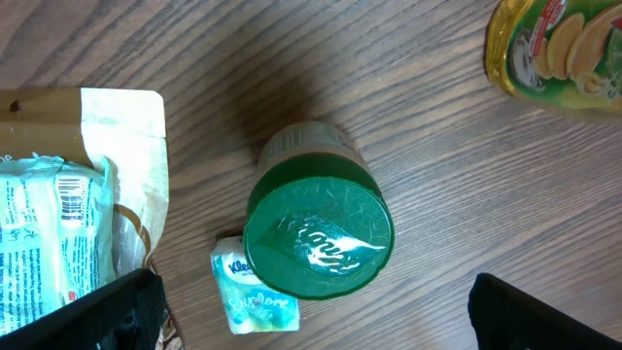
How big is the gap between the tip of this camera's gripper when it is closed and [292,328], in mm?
164

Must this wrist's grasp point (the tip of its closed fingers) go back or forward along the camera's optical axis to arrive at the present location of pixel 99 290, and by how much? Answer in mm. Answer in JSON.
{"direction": "back", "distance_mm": 18}

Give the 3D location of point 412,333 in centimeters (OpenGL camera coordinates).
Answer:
(9.2, -14.5, -28.7)

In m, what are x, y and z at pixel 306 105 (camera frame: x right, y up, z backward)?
(-0.003, 0.043, -0.194)

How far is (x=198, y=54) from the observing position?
0.18 meters

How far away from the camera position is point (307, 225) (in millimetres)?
131

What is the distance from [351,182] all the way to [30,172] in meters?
0.18

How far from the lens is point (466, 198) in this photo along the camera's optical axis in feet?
0.75

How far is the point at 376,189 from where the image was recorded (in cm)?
13.5

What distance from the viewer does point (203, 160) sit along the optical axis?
0.20m

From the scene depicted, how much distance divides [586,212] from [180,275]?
1.040ft

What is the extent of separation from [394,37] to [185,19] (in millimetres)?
116

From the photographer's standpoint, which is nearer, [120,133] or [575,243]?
[120,133]

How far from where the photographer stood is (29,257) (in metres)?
0.18

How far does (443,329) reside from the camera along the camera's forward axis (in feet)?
0.94

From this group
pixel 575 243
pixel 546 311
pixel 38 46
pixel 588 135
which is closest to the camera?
pixel 546 311

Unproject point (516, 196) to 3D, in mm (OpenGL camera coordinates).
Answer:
(151, -16, -231)

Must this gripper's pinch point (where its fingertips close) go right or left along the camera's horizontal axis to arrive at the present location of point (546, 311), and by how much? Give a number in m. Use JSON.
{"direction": "right", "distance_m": 0.053}

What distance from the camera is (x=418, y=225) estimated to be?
236 millimetres

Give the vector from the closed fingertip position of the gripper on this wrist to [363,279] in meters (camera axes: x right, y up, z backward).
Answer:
(0.024, -0.012, -0.045)

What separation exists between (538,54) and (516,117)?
0.221ft

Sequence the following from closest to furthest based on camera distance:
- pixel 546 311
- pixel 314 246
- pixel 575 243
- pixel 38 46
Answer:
pixel 546 311
pixel 314 246
pixel 38 46
pixel 575 243

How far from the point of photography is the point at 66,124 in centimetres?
17.9

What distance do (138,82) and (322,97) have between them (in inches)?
4.24

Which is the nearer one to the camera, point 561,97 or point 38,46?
point 561,97

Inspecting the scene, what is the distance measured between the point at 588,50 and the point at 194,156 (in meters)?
0.20
